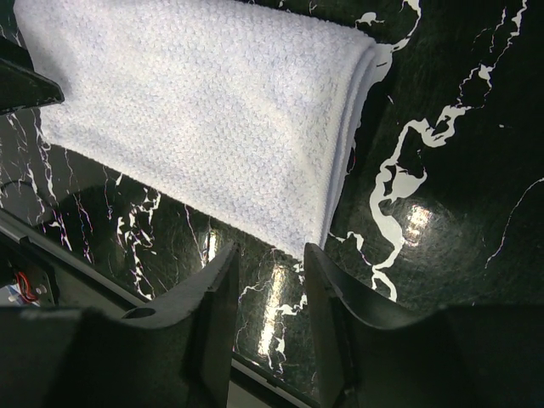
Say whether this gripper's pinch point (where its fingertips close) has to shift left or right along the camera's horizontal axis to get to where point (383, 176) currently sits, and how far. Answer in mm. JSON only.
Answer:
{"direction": "right", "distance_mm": 59}

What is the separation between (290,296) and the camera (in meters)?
0.241

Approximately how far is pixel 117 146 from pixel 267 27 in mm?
149

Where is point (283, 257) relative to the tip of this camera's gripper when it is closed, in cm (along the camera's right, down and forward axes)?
(0.7, 1.5, 8.2)

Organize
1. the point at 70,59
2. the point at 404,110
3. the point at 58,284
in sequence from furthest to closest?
the point at 58,284 → the point at 70,59 → the point at 404,110

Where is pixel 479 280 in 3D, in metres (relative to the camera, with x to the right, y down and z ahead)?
(0.107, 0.038, 0.172)

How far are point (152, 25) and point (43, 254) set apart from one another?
368 mm

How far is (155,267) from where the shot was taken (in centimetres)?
31.0

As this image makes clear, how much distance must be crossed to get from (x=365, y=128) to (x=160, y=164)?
0.455 feet

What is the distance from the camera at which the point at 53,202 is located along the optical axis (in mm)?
361

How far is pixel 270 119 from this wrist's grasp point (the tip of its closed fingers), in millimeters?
69

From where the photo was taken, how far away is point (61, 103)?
25.3 cm

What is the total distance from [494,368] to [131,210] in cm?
30.5

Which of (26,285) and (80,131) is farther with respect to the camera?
(26,285)

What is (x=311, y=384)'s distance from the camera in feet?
0.872

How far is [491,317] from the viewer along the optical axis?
0.033m

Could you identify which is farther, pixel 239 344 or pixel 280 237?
pixel 239 344

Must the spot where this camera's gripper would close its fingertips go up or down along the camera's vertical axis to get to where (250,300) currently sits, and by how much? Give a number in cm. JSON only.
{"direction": "down", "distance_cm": 5.4}

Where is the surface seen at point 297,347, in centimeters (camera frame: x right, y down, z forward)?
(1.7, 10.8, 25.8)

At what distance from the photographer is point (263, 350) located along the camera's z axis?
0.914ft

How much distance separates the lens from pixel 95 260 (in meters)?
0.362

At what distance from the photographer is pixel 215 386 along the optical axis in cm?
9.1

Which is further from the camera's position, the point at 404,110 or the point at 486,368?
the point at 404,110

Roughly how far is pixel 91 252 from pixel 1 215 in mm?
190

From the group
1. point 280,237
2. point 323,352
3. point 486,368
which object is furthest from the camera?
point 280,237

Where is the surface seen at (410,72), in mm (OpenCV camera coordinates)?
(63, -62, 153)

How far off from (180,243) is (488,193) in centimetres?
22.2
